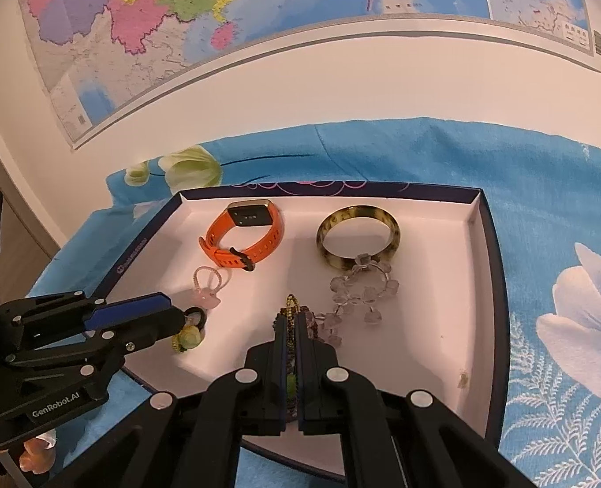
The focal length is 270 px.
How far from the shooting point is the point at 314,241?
20.9 centimetres

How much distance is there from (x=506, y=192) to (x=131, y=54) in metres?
0.495

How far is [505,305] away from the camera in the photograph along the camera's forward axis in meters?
0.102

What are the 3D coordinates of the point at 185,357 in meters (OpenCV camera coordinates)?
(-0.077, 0.077, 0.160)

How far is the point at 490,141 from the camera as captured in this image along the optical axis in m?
0.204

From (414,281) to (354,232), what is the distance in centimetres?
6.2

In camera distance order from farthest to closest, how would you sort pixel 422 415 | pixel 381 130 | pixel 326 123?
pixel 326 123 → pixel 381 130 → pixel 422 415

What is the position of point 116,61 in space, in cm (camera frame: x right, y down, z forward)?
(-27.5, -28.7, 27.0)

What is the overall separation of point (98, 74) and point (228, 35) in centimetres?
27.2

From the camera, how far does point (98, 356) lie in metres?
0.092

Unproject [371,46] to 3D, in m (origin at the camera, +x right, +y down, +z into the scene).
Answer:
(0.070, -0.190, 0.203)

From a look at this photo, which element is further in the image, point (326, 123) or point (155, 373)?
point (326, 123)

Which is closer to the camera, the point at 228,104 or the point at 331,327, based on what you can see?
the point at 331,327

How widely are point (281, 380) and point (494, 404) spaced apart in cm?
9.3

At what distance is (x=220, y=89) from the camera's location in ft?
0.928

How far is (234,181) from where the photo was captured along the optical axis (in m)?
0.344

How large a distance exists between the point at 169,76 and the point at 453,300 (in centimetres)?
39.7

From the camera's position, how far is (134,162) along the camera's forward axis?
1.390 feet

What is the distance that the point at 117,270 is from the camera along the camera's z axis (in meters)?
0.216

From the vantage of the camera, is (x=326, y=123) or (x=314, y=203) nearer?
(x=314, y=203)

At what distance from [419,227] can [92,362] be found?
22.0cm

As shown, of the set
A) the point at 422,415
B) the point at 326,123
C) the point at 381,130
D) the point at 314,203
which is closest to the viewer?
the point at 422,415

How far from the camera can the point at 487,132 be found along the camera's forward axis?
205mm
